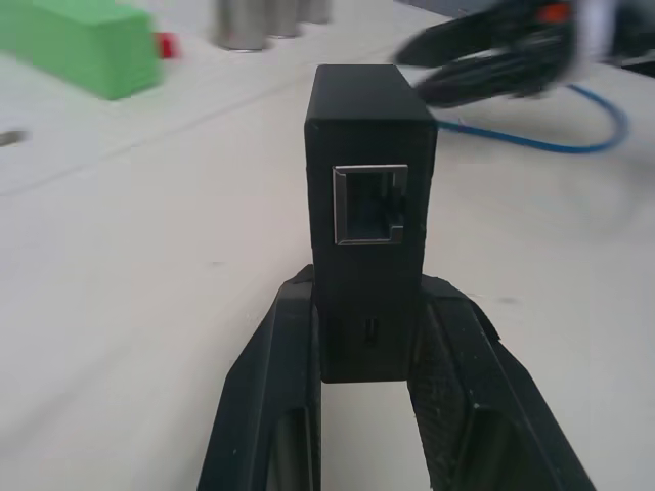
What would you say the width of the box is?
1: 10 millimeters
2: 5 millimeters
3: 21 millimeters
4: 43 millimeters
3
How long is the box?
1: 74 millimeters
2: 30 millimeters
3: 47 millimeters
1
